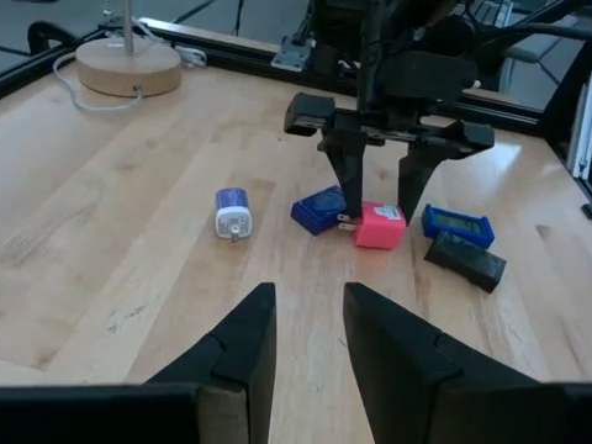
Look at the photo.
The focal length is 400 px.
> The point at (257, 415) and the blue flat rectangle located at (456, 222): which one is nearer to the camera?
The point at (257, 415).
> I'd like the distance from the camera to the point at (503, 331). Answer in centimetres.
32.0cm.
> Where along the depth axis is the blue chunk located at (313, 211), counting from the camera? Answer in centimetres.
36.5cm.
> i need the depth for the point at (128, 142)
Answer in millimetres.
430mm.
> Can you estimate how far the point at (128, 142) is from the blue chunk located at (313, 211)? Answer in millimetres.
225mm.
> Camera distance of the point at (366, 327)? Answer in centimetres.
8.7cm.
